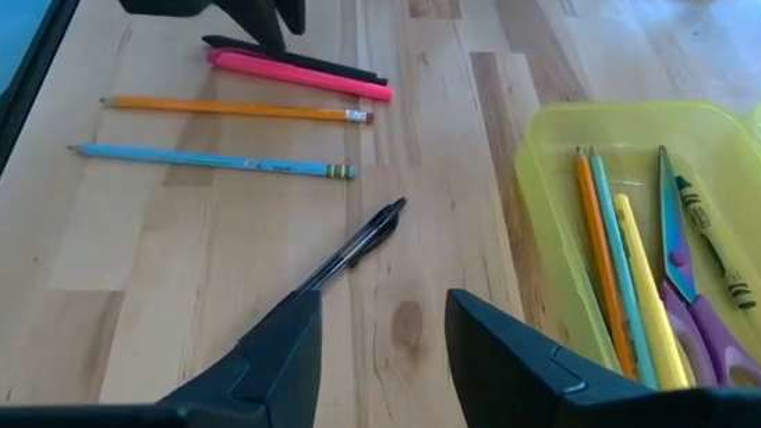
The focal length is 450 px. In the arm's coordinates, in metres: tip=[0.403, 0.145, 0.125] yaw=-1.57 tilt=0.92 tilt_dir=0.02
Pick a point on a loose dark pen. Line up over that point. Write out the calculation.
Loose dark pen: pixel (354, 246)
Going straight down, the gripper lands at: (369, 410)
Error right in the picture ≈ -0.007 m
Error up in the picture ≈ 0.088 m
Picture right, in the arm's axes = (cos(yaw), sin(yaw)) = (cos(-1.57), sin(-1.57)) = (0.001, -1.000)
Picture up, in the arm's axes = (-sin(yaw), cos(yaw)) = (1.000, 0.001)
Move = error right × picture right + error up × picture up = -0.007 × (0.001, -1.000) + 0.088 × (1.000, 0.001) = (0.088, 0.007) m
New position = tip + move = (0.403, 0.145) + (0.088, 0.007) = (0.491, 0.152) m
Length of the move = √(0.088² + 0.007²) = 0.088 m
Lined up before moving (within 0.02 m)? 0.088 ≥ 0.02, so no
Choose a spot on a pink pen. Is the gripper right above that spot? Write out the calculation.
Pink pen: pixel (291, 73)
Going straight down, the gripper lands at: (369, 410)
Error right in the picture ≈ -0.050 m
Error up in the picture ≈ 0.225 m
Picture right, in the arm's axes = (cos(yaw), sin(yaw)) = (cos(-1.57), sin(-1.57)) = (0.001, -1.000)
Picture up, in the arm's axes = (-sin(yaw), cos(yaw)) = (1.000, 0.001)
Move = error right × picture right + error up × picture up = -0.050 × (0.001, -1.000) + 0.225 × (1.000, 0.001) = (0.225, 0.050) m
New position = tip + move = (0.403, 0.145) + (0.225, 0.050) = (0.628, 0.195) m
Length of the move = √(0.225² + 0.050²) = 0.230 m
Lined up (within 0.02 m)? 0.230 ≥ 0.02, so no
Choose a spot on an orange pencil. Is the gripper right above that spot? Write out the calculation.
Orange pencil: pixel (236, 109)
Going straight down, the gripper lands at: (369, 410)
Error right in the picture ≈ -0.087 m
Error up in the picture ≈ 0.192 m
Picture right, in the arm's axes = (cos(yaw), sin(yaw)) = (cos(-1.57), sin(-1.57)) = (0.001, -1.000)
Picture up, in the arm's axes = (-sin(yaw), cos(yaw)) = (1.000, 0.001)
Move = error right × picture right + error up × picture up = -0.087 × (0.001, -1.000) + 0.192 × (1.000, 0.001) = (0.192, 0.087) m
New position = tip + move = (0.403, 0.145) + (0.192, 0.087) = (0.595, 0.232) m
Length of the move = √(0.192² + 0.087²) = 0.211 m
Lined up (within 0.02 m)? 0.211 ≥ 0.02, so no
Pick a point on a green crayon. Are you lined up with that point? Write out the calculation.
Green crayon: pixel (710, 250)
Going straight down, the gripper lands at: (369, 410)
Error right in the picture ≈ 0.206 m
Error up in the picture ≈ 0.091 m
Picture right, in the arm's axes = (cos(yaw), sin(yaw)) = (cos(-1.57), sin(-1.57)) = (0.001, -1.000)
Picture up, in the arm's axes = (-sin(yaw), cos(yaw)) = (1.000, 0.001)
Move = error right × picture right + error up × picture up = 0.206 × (0.001, -1.000) + 0.091 × (1.000, 0.001) = (0.091, -0.206) m
New position = tip + move = (0.403, 0.145) + (0.091, -0.206) = (0.494, -0.061) m
Length of the move = √(0.091² + (-0.206)²) = 0.225 m
Lined up (within 0.02 m)? 0.225 ≥ 0.02, so no
